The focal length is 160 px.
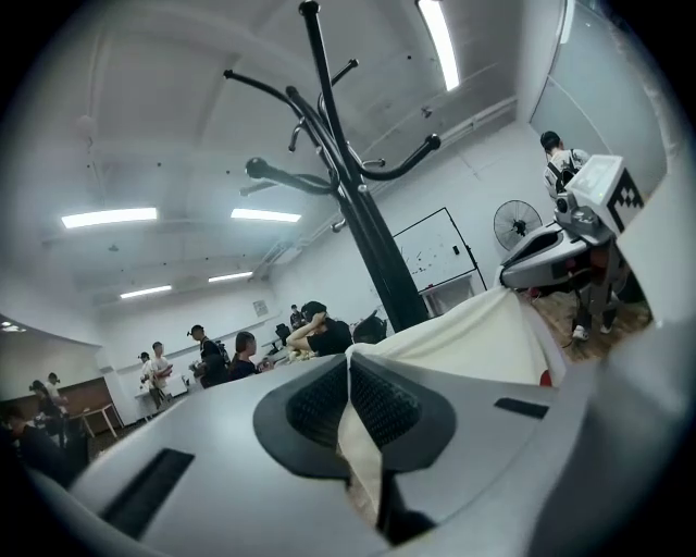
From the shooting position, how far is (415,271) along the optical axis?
220.8 centimetres

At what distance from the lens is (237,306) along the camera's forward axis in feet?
15.180

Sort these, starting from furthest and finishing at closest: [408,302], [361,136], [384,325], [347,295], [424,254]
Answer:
[347,295] → [361,136] → [424,254] → [384,325] → [408,302]

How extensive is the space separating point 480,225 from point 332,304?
142.30 inches

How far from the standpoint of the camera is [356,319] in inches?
150.63

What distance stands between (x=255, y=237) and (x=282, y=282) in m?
1.997

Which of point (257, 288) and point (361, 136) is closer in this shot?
point (361, 136)

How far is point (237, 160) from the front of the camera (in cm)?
192.4

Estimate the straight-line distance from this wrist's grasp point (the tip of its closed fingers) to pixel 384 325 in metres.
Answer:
1.154

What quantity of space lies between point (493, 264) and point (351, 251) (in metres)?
2.769

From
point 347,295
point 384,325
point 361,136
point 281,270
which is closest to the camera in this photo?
point 384,325

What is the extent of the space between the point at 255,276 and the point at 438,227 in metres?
5.651

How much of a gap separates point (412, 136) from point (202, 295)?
6390 millimetres

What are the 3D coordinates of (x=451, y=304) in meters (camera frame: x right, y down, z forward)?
(1.887, 0.523, 2.602)

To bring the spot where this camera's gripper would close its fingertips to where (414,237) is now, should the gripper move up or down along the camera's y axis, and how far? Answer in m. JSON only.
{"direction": "up", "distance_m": 0.570}

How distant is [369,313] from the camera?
3.603m

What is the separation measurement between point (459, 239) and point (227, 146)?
11.111ft

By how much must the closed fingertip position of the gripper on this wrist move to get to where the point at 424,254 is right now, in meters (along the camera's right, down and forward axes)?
(1.071, -0.338, 1.998)

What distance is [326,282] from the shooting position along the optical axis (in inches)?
166.40

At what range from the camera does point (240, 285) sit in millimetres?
4917

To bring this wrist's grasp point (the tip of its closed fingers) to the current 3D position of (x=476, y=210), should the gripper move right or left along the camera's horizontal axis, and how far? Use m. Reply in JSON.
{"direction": "right", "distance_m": 2.161}

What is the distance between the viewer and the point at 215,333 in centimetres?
382.4

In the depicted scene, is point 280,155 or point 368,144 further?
point 368,144

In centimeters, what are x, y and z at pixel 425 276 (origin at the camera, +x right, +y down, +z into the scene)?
(110.9, 2.9, 214.3)

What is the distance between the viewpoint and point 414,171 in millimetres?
2673

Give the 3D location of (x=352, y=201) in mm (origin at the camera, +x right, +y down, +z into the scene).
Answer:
(9, -93, 197)

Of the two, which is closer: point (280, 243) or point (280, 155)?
point (280, 155)
